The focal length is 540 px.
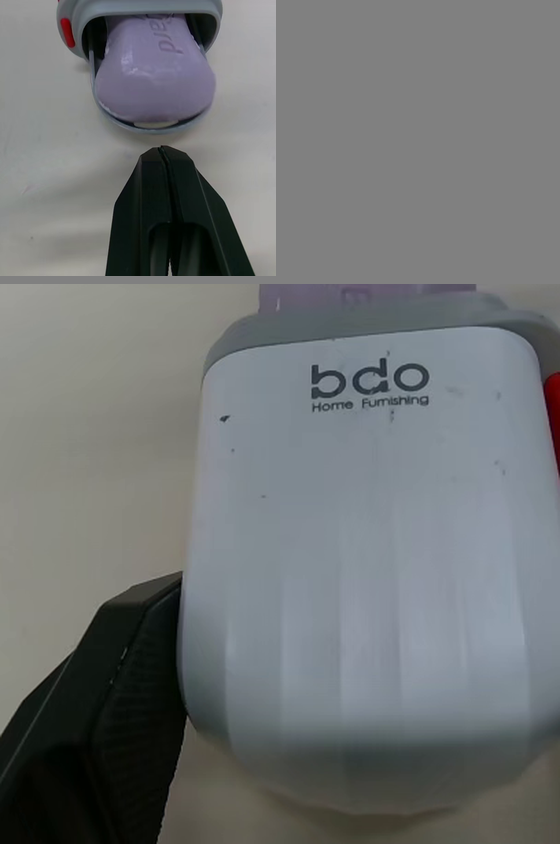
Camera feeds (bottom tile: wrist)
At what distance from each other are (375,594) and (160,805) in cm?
4.3

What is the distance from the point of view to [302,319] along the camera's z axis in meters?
0.097

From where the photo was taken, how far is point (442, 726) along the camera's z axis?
2.61 inches

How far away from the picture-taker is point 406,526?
77 mm

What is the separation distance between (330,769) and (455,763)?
1.6 cm

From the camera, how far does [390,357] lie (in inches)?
3.49

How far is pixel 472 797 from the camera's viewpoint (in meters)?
0.075

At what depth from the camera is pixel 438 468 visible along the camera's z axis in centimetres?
8.0

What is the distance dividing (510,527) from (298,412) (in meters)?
0.038

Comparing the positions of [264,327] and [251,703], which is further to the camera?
[264,327]

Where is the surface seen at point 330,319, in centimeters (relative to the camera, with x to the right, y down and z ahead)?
(0.9, -4.4, 9.5)

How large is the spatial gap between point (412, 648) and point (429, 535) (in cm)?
1.7

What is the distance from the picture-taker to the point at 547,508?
7.8cm

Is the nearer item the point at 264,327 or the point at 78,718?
the point at 78,718

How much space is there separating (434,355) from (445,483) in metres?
0.025

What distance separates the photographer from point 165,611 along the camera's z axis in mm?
83

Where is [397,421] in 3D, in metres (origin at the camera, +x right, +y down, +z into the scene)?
(0.019, -0.022, 0.084)

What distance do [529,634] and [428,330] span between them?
0.054 meters

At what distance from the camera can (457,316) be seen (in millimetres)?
91

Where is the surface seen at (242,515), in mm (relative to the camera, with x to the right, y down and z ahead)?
(-6, -7, 83)
